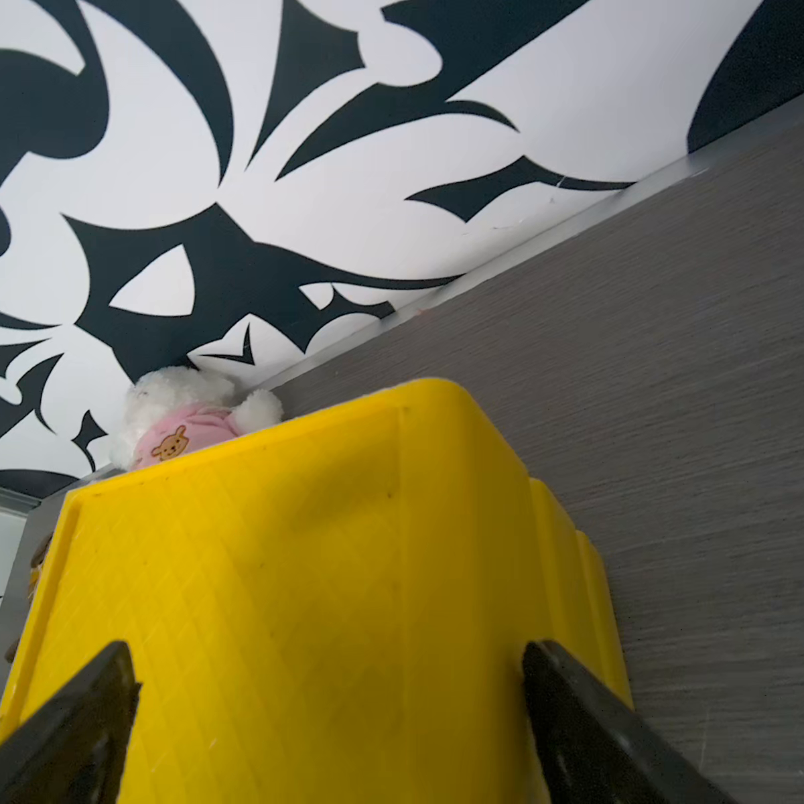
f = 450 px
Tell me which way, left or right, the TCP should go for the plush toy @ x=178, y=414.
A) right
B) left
B

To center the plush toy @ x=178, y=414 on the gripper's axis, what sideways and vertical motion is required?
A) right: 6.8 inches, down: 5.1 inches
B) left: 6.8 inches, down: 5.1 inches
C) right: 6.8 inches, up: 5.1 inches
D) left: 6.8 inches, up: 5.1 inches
B

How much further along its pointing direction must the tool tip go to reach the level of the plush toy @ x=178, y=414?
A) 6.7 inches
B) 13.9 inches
B

